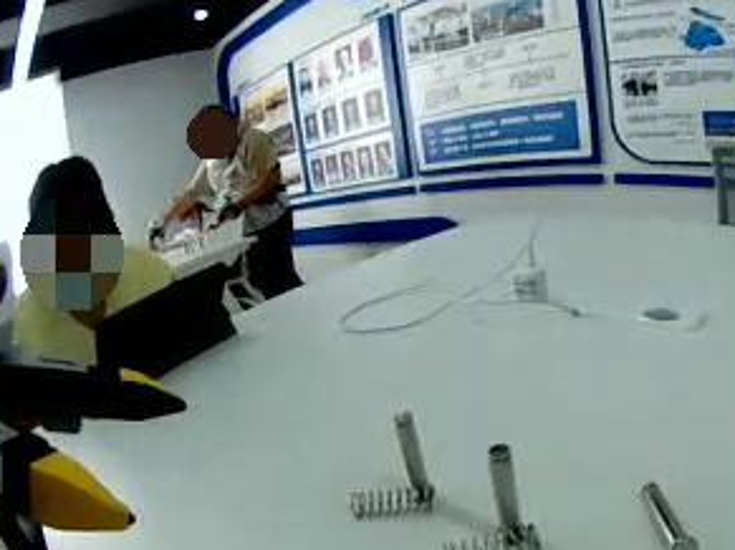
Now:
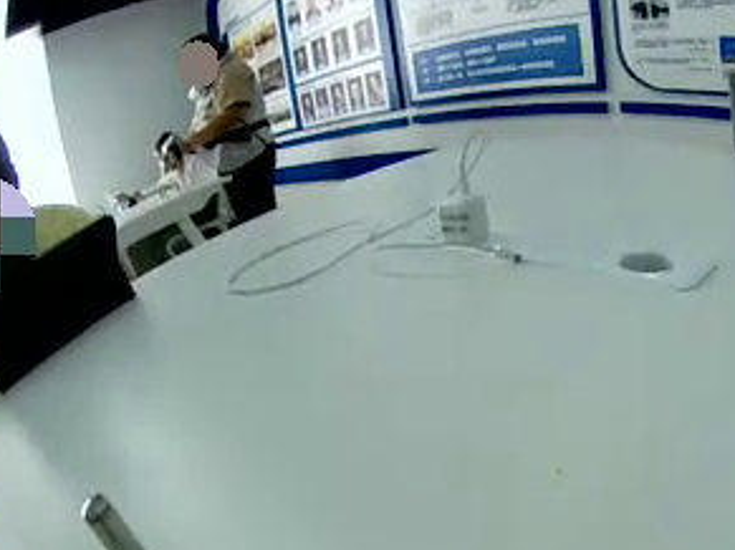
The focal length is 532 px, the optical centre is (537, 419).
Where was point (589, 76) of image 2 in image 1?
[585, 150]
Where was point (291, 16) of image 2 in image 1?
[303, 83]
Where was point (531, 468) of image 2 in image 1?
[623, 416]
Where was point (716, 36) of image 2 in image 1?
[699, 111]
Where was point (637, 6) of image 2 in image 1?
[629, 83]
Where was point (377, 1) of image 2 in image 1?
[387, 73]
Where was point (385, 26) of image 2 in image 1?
[394, 97]
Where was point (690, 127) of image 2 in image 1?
[677, 196]
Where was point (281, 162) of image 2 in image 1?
[297, 225]
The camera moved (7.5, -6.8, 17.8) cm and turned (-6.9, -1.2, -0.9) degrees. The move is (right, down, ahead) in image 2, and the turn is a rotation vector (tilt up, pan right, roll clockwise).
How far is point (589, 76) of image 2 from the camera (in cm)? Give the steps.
In image 1: (585, 150)
Lens distortion: too large to triangulate
Depth by eye ≈ 189.4 cm
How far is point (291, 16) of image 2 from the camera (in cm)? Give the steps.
In image 1: (303, 83)
Lens distortion: too large to triangulate
Depth by eye ≈ 246.0 cm
